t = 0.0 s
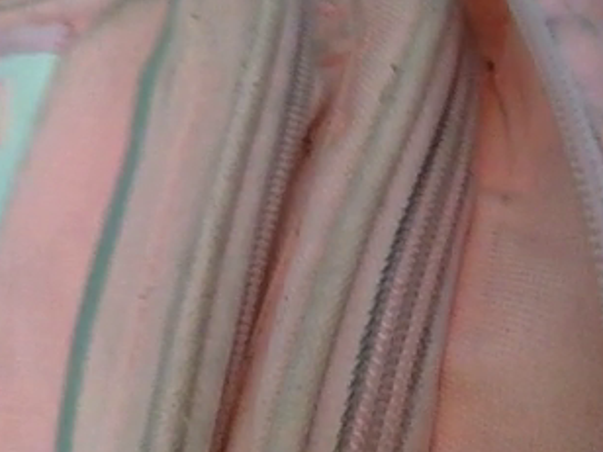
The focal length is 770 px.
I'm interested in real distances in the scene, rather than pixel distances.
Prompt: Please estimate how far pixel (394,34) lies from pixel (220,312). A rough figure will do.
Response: 48 millimetres

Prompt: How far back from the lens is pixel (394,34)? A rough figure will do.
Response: 115 millimetres

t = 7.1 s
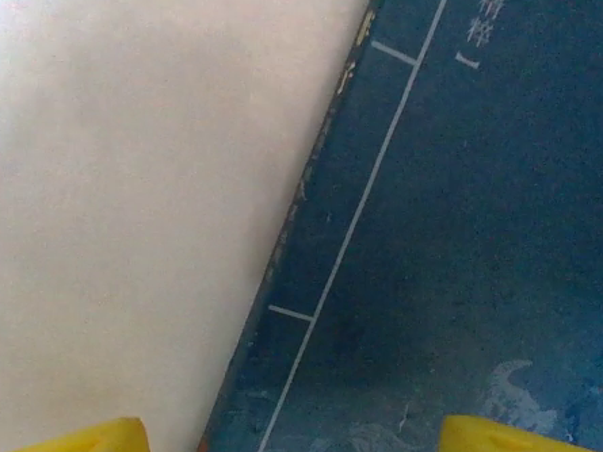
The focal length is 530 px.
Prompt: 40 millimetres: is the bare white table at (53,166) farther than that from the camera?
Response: yes

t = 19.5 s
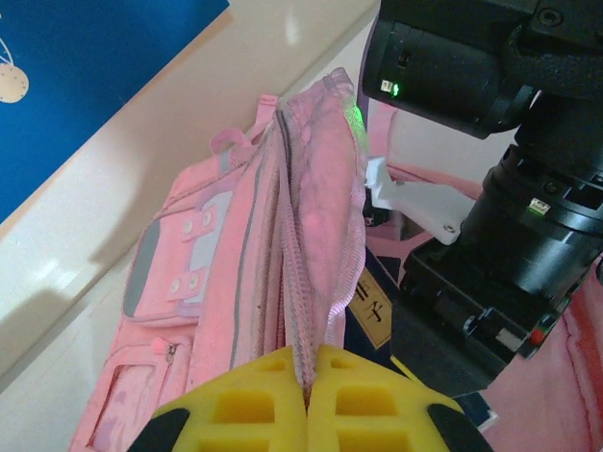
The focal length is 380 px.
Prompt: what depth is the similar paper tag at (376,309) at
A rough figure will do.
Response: 280 millimetres

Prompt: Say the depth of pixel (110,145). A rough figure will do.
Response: 436 millimetres

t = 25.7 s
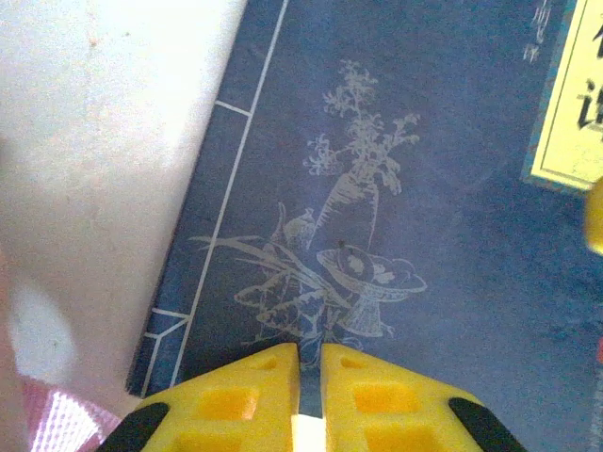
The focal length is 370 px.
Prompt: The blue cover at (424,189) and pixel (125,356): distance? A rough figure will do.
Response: 85 millimetres

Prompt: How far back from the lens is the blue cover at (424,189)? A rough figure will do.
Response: 99 millimetres

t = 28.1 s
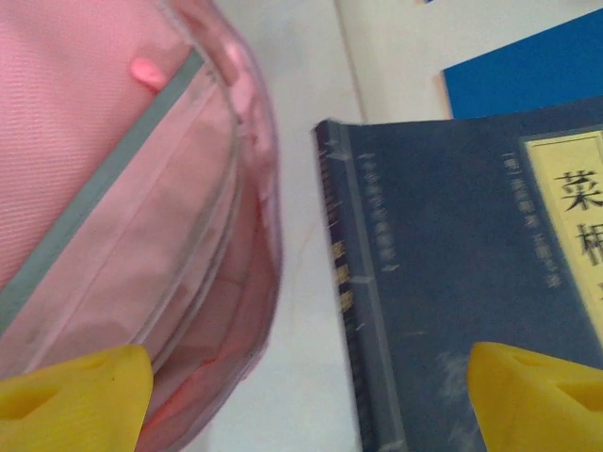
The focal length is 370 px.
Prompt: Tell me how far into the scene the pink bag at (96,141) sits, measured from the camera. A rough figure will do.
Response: 184 millimetres

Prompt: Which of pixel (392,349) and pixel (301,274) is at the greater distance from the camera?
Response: pixel (301,274)

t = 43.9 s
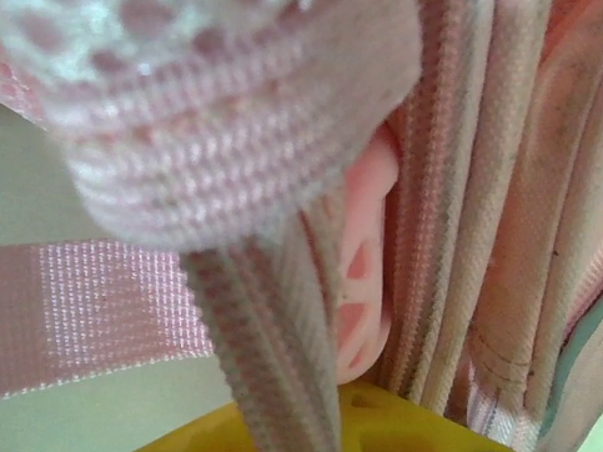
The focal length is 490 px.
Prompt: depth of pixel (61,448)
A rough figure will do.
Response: 121 millimetres

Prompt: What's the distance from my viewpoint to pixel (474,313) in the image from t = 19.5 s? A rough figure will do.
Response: 161 millimetres

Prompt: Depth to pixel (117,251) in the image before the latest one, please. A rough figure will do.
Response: 177 millimetres

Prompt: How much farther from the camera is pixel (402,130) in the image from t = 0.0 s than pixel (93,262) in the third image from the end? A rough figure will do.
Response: 24 millimetres

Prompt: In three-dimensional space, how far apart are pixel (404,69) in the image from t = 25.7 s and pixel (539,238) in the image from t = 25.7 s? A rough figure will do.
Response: 64 millimetres

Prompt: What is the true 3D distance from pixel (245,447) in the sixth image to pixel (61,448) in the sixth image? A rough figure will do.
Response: 77 millimetres

